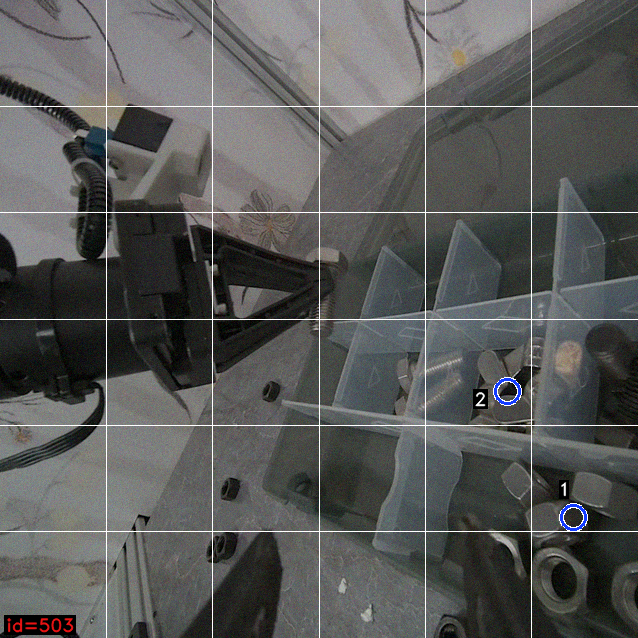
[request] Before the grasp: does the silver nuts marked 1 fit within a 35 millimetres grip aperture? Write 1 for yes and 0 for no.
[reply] 1
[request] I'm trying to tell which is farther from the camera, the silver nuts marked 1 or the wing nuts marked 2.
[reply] The wing nuts
